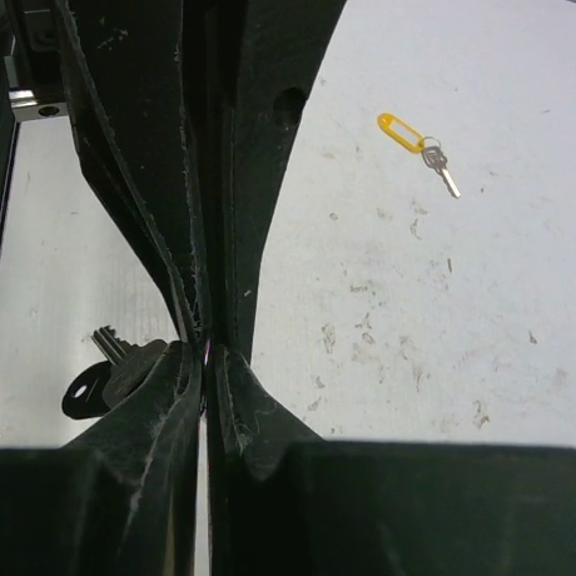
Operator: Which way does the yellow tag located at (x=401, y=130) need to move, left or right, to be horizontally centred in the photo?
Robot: Left.
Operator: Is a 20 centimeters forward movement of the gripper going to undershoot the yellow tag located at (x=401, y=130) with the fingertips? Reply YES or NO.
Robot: YES.
